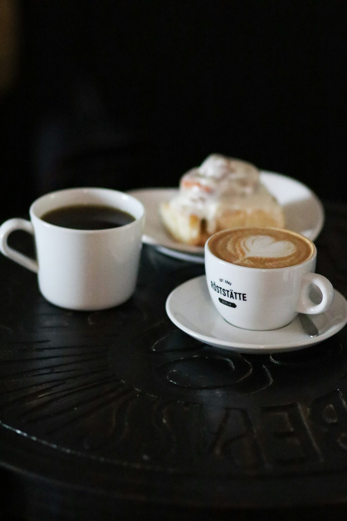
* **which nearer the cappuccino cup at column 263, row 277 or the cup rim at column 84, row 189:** the cappuccino cup
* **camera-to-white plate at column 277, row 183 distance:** 938 mm
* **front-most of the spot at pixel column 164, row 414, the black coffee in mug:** the spot at pixel column 164, row 414
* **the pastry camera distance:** 820 mm
